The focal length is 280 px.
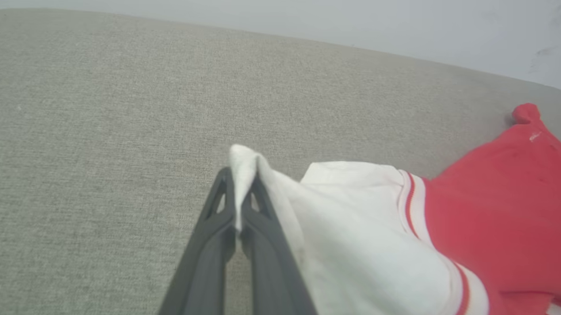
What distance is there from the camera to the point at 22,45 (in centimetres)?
25.6

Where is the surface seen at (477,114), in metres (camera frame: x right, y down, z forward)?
(0.231, -0.051, 0.352)

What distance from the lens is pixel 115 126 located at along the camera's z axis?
0.202 m

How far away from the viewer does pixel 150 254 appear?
0.493 feet

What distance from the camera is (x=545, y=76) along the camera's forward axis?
772 mm

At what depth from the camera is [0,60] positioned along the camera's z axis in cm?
23.2

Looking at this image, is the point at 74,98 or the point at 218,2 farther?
the point at 218,2

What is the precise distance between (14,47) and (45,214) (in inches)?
8.91

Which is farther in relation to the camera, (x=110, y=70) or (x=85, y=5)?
(x=85, y=5)

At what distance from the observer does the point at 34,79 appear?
220 mm

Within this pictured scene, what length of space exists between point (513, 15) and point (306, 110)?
0.661m

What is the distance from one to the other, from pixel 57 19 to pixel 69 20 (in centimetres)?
1.8

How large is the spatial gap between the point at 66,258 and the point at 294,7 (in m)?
0.573

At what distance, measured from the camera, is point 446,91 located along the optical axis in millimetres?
385

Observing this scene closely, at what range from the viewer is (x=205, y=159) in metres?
0.202

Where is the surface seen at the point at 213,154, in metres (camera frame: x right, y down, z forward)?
(-0.051, -0.003, 0.207)

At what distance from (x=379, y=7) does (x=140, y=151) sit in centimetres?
58.3

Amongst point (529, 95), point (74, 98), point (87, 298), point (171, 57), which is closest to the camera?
point (87, 298)

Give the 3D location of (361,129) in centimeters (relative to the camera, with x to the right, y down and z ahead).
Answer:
(7.4, -2.7, 27.1)

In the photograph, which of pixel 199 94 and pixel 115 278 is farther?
pixel 199 94

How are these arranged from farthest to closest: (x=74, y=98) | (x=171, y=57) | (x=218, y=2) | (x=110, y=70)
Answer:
(x=218, y=2) → (x=171, y=57) → (x=110, y=70) → (x=74, y=98)

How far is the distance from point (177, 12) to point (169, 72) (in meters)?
0.346

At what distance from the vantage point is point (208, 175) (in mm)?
193
